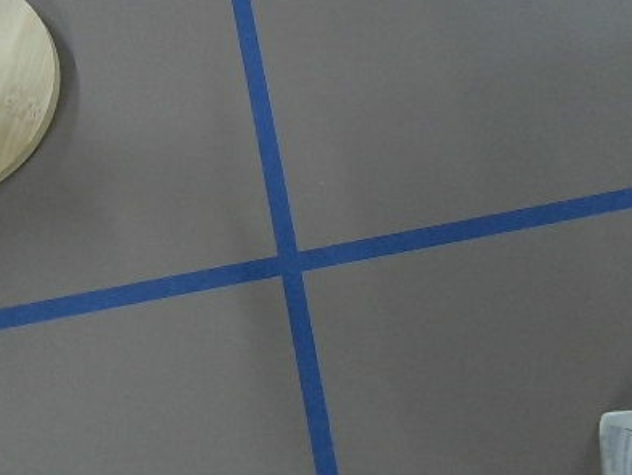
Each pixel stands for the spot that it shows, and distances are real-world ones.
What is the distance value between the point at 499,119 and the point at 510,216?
0.051 m

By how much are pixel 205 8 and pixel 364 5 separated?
85 millimetres

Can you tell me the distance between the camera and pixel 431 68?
39.0 centimetres

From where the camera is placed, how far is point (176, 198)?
0.377 metres

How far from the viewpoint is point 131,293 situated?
369mm

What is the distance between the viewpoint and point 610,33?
0.395 meters

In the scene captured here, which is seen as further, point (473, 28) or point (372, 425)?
point (473, 28)

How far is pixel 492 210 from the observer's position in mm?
379

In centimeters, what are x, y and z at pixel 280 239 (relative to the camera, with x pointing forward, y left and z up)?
(37.4, 1.8, -0.1)

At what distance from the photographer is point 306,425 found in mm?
361

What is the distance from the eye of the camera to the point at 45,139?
381 millimetres

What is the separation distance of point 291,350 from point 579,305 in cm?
14.2

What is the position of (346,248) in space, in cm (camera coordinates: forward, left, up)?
(37.4, -1.5, -0.5)

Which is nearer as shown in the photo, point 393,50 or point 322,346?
point 322,346

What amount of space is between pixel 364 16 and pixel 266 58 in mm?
57

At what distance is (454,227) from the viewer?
377mm

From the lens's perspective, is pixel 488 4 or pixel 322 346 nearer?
pixel 322 346

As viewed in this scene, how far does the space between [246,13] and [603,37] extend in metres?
0.190

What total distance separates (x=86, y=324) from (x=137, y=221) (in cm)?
5.6

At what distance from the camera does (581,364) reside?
0.368 m

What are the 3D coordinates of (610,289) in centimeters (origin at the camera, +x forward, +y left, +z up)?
(37.4, -14.5, -2.5)
